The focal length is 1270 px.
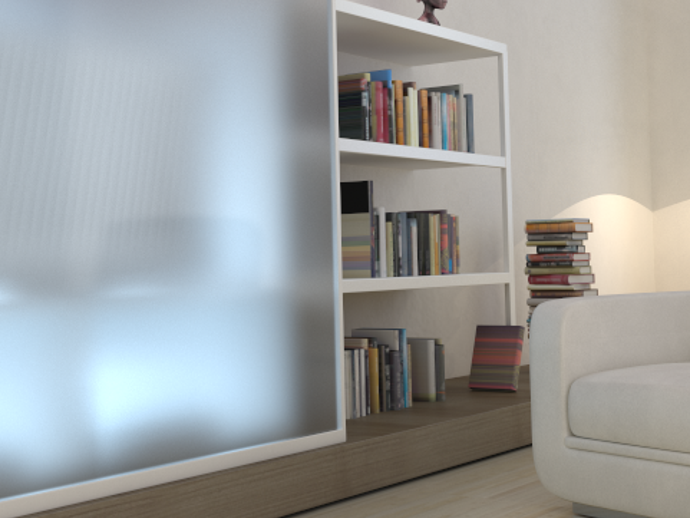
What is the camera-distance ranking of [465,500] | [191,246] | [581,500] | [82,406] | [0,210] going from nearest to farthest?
1. [0,210]
2. [82,406]
3. [191,246]
4. [581,500]
5. [465,500]

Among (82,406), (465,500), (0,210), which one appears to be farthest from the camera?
(465,500)

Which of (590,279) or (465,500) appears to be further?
(590,279)

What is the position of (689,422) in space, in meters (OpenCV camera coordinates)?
(0.82, 0.39, 3.11)

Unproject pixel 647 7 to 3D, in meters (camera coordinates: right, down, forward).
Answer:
(1.84, -1.53, 7.77)

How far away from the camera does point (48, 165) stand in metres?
2.79

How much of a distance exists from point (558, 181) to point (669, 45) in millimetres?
1592

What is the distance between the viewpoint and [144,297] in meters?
3.04

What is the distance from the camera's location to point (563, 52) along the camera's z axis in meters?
6.76

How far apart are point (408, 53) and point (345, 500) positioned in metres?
2.06

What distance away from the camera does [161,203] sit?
10.2 feet

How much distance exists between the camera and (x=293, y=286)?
3.55 meters

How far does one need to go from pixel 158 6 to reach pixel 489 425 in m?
2.03

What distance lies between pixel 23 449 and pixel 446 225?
2434 millimetres

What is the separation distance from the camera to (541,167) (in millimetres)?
6505

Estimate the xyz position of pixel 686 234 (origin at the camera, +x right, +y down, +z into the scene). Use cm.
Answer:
(203, -15, 767)

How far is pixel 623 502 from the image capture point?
330cm

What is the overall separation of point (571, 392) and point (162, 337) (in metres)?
1.11

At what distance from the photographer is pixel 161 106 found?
3105 millimetres

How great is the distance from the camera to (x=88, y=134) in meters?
2.90

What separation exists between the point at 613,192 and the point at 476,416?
10.6 ft

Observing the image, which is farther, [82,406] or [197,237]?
[197,237]

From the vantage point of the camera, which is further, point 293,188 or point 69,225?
point 293,188
